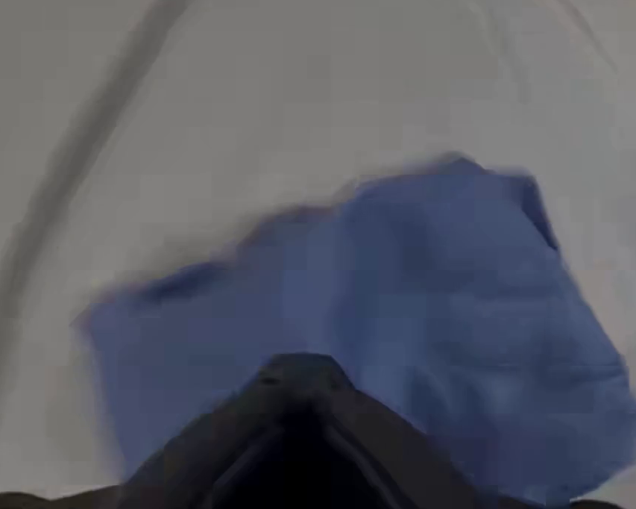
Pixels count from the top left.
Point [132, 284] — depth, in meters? 0.185
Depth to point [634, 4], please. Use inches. 14.7
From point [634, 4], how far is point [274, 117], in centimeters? 50.8
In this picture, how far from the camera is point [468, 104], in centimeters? 26.1
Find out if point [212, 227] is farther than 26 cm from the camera no
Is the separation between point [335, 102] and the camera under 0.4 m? yes
